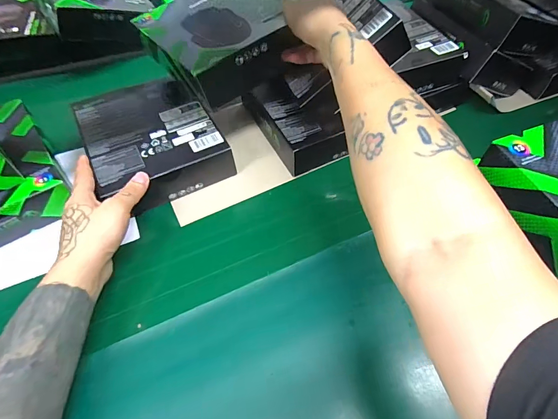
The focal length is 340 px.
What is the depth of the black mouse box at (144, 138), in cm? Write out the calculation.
Edges: (94, 191), (232, 151)
Real span ≈ 19.6 cm
Span in pixels = √((232 − 94)² + (191 − 151)²) = 144 px
Depth = focal length × real span / span in pixels = 340 × 19.6 / 144 = 46.3 cm
